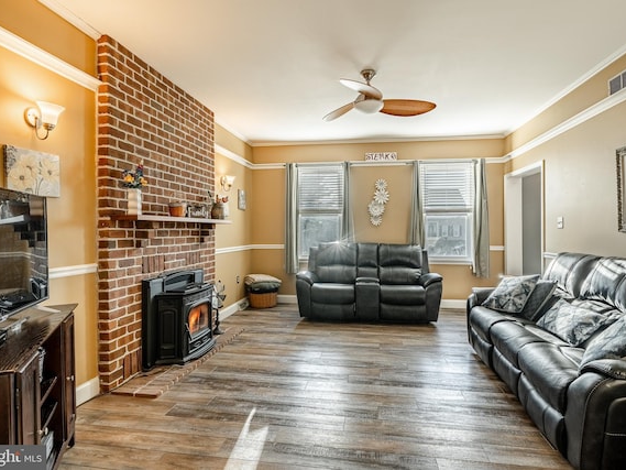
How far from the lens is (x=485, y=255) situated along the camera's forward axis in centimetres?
547

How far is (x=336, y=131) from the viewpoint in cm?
541

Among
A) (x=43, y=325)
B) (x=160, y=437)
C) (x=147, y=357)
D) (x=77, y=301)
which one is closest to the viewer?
(x=43, y=325)

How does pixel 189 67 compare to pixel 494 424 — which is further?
pixel 189 67

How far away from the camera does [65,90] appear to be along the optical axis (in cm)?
255

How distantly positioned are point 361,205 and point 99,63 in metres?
4.08

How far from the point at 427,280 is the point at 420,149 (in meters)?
2.28

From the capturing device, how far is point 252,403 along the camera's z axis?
2635 mm

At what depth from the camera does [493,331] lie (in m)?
2.92

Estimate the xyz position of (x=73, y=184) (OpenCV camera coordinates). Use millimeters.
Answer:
(-1744, -369, 2588)

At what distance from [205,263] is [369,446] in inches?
114

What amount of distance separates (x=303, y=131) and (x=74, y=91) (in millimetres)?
3299

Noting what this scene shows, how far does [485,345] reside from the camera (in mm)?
3122

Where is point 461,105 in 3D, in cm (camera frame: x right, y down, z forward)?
(182, -159, 422)

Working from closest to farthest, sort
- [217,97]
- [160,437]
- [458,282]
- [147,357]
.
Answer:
1. [160,437]
2. [147,357]
3. [217,97]
4. [458,282]

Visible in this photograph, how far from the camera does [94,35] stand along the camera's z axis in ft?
8.99

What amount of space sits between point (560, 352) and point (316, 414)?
66.4 inches

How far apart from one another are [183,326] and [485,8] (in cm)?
352

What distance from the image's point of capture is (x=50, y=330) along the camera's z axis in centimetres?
176

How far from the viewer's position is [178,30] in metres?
2.70

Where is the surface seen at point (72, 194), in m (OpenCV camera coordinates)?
(-1.75, -0.30, 2.58)

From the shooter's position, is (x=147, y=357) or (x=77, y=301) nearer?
(x=77, y=301)

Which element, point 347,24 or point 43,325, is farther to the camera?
point 347,24
